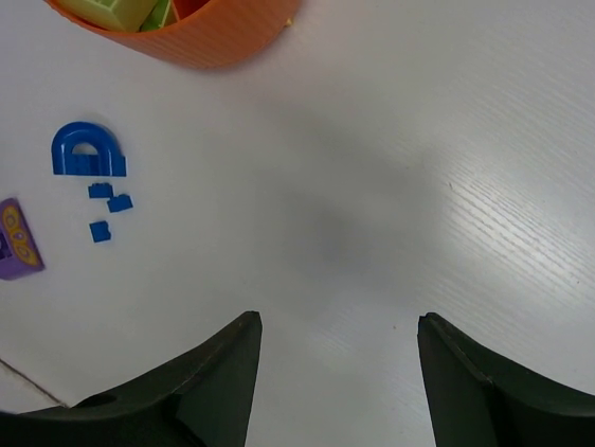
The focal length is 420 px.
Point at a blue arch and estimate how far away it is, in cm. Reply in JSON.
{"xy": [109, 163], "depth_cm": 31.0}
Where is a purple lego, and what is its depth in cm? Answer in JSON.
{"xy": [19, 256], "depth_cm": 32.8}
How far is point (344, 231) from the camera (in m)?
0.297
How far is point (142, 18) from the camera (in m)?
0.216
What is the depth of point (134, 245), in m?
0.328
